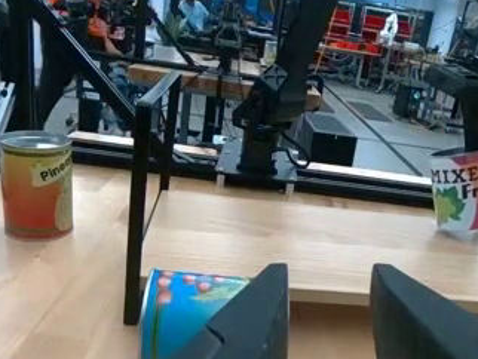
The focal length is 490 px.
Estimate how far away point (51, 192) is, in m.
0.480
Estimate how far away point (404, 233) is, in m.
0.549
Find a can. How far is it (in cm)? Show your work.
Pixel: (37, 150)
Edge pixels: (36, 131), (36, 239)
Size in pixels = 239 - 131 = 108 px
True size ≈ 11.0 cm
Distance from the camera = focal length × true size / size in pixels = 490 × 11.0 / 108 = 49.9 cm
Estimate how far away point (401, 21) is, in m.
4.093
